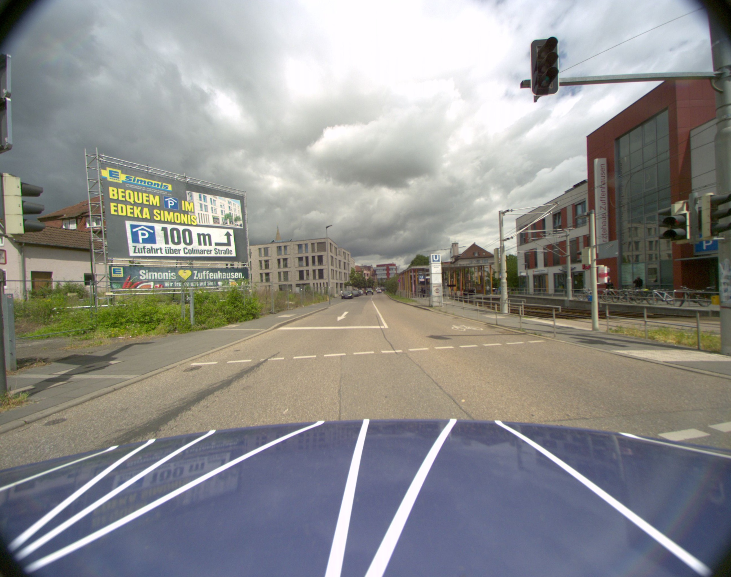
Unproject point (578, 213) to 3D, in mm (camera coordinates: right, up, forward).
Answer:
(24142, 8833, 29270)

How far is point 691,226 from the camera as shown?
5.07 m

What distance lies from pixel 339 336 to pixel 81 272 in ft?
73.1

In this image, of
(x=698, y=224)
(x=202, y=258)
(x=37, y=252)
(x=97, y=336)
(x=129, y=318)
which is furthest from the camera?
(x=37, y=252)

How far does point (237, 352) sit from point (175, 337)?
399 cm

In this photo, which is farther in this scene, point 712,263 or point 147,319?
point 712,263

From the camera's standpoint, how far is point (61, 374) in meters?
5.43

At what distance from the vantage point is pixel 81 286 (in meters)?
18.4

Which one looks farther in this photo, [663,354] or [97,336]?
[97,336]

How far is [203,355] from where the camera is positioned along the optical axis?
6830 millimetres

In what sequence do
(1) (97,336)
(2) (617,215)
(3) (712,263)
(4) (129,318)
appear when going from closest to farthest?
(1) (97,336) < (4) (129,318) < (3) (712,263) < (2) (617,215)

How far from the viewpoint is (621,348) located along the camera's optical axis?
22.7 feet

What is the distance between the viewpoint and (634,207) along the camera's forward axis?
22.1m

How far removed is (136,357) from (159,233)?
8066mm

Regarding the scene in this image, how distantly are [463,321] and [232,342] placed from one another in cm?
1042

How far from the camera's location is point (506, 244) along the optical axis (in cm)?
1477

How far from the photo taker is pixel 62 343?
342 inches

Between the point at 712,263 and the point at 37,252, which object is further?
the point at 712,263

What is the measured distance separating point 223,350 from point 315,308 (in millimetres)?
14930

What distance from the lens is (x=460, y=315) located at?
1659cm

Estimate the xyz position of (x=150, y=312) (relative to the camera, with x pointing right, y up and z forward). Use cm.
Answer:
(-813, -78, 964)

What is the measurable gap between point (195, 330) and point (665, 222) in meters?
14.1

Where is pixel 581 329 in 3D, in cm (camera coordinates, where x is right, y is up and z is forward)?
(877, -155, 1052)
